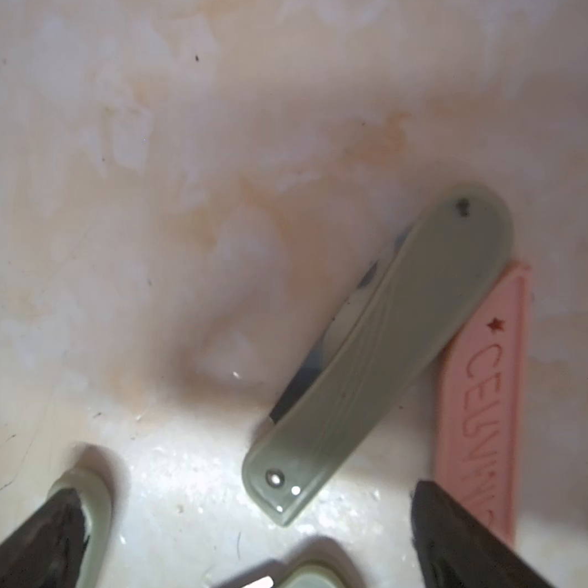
Query: What move in the gripper's own frame would carry the fingertips to the green knife seen at (380, 343)? Report lengths in centimetres. Round it. Write numbers in words.
Result: Right: four centimetres, up: three centimetres, forward: three centimetres
